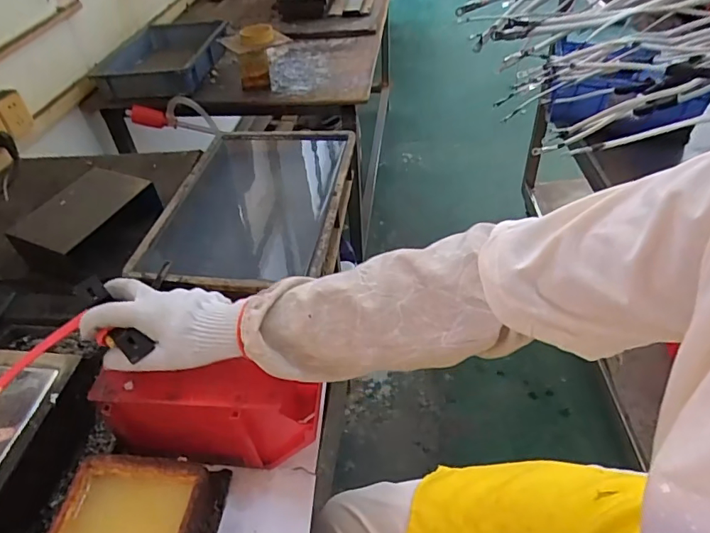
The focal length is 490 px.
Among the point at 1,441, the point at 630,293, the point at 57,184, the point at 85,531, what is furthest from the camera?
the point at 57,184

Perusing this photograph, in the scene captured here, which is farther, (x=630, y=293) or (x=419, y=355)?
(x=419, y=355)

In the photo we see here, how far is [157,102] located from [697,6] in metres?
1.30

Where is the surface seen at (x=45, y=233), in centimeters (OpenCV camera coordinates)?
(-50.1, -5.4, 76.9)

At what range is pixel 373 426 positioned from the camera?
142.3 centimetres

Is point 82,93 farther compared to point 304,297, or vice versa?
point 82,93

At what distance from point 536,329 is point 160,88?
141.8 cm

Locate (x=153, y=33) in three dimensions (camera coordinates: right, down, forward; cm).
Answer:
(-74.8, -86.3, 178.5)

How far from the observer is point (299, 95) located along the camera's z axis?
4.484 ft

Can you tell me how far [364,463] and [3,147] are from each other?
119.1 centimetres

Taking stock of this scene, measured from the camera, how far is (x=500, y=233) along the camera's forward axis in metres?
0.35

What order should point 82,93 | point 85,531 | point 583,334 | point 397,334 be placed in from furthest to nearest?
point 82,93
point 85,531
point 397,334
point 583,334

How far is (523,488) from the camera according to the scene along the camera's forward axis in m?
0.52

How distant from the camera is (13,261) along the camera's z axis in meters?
0.86

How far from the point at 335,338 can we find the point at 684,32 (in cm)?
78.4

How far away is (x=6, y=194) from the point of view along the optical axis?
1.05 meters

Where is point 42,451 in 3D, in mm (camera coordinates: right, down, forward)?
(-334, 198, 502)

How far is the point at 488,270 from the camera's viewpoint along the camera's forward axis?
0.34 meters

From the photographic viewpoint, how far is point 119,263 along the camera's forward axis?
0.87 meters

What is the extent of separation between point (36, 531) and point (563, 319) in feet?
1.81

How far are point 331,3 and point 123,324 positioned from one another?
1946 mm

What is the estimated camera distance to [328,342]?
41.8cm

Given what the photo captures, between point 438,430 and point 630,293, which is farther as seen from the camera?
point 438,430
